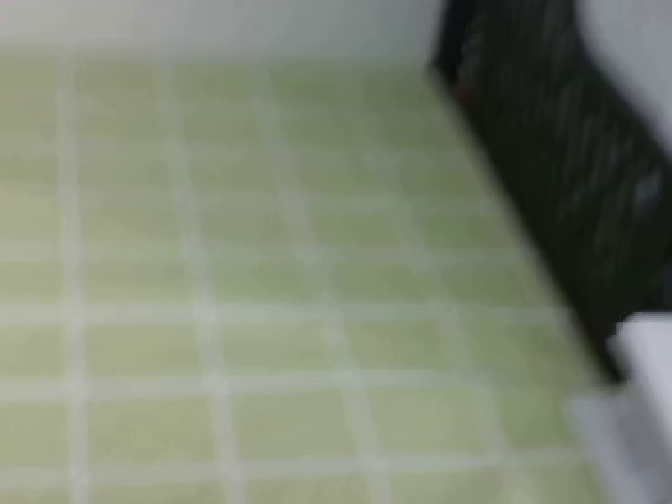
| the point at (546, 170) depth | 519 mm |
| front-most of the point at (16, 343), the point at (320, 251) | The point at (16, 343) |
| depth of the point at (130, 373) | 411 mm |
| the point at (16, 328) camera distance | 422 mm |
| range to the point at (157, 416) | 395 mm |
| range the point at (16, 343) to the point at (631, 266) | 231 mm |
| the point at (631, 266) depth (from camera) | 439 mm |
